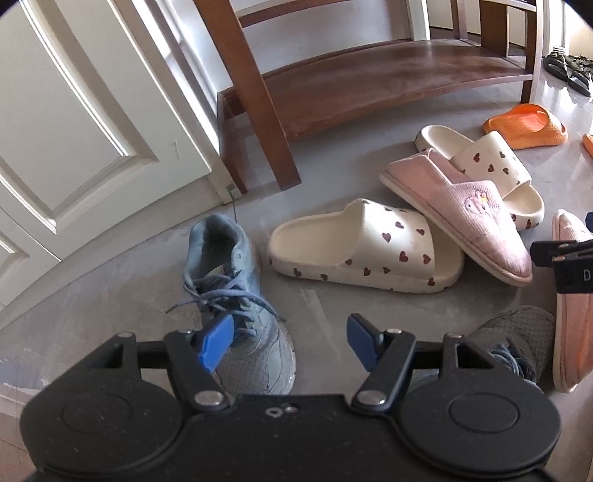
what's the real distance the blue sneaker at pixel x=226, y=282 to the point at x=121, y=130
A. 7 cm
B. 29 cm
C. 15 cm
D. 4 cm
B
what's the real distance the point at x=96, y=180 to the point at x=291, y=199
A. 34 cm
B. 20 cm
A
what's the real distance the point at x=281, y=161 to the point at x=449, y=366
A. 69 cm
B. 41 cm
B
what's the real distance the point at x=351, y=293 to the point at x=94, y=233
A. 48 cm
B. 31 cm
A
Is the point at x=351, y=293 nearer to the camera than the blue sneaker at pixel x=226, y=282, or the other way round?
A. the point at x=351, y=293
B. the blue sneaker at pixel x=226, y=282
B
For this image, determine the depth of the point at x=281, y=161.
A. 11 cm
B. 22 cm
C. 84 cm
D. 43 cm
D
Compare the point at x=121, y=130 with the point at x=94, y=233: which one is closer to the camera?
A. the point at x=94, y=233
B. the point at x=121, y=130
B
Tell me if the point at x=96, y=180 is farther away than the point at x=449, y=366.
A. Yes
B. No
A
